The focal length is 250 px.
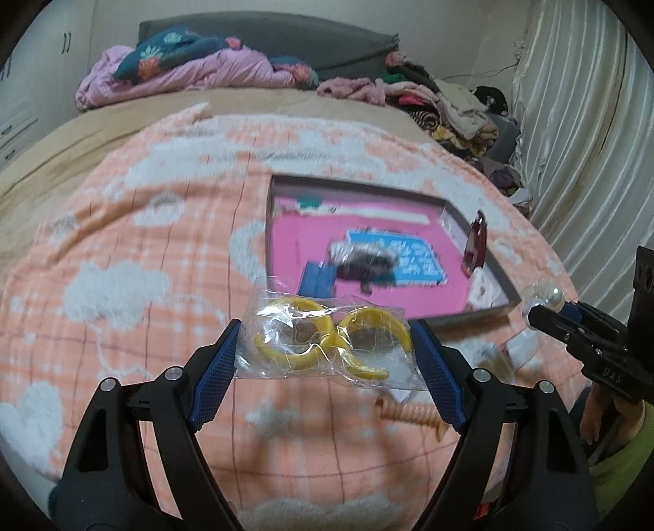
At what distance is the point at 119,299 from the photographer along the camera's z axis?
0.179 metres

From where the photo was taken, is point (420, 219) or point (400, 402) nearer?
point (400, 402)

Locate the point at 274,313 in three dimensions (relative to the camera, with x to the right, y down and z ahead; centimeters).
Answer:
(-2.3, 2.3, 10.9)

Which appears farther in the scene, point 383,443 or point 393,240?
point 393,240

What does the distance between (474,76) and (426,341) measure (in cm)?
259.3

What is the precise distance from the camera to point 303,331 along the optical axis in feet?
0.334

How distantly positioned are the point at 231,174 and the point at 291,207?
124 mm

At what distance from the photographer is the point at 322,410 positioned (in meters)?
0.170

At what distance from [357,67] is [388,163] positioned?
1.635m

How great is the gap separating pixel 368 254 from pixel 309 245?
70 mm

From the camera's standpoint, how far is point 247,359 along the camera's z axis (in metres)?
0.096

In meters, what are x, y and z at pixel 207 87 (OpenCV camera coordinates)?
(-0.642, -0.935, 1.015)

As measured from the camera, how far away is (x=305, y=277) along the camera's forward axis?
0.218m

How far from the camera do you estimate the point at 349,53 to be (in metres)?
1.475

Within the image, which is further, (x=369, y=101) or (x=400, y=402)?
(x=369, y=101)

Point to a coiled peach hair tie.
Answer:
(413, 413)

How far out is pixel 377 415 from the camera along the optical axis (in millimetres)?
175

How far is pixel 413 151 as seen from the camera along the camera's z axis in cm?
69.8
